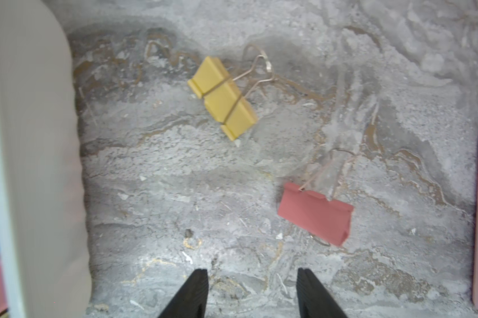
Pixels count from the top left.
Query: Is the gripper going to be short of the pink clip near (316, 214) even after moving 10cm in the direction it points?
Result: No.
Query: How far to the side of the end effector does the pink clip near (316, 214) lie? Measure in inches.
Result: right 1.7
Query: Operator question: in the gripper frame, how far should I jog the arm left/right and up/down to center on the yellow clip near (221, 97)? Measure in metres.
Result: left 0.024, then up 0.070
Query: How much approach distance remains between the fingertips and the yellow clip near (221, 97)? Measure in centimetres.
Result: 7.9
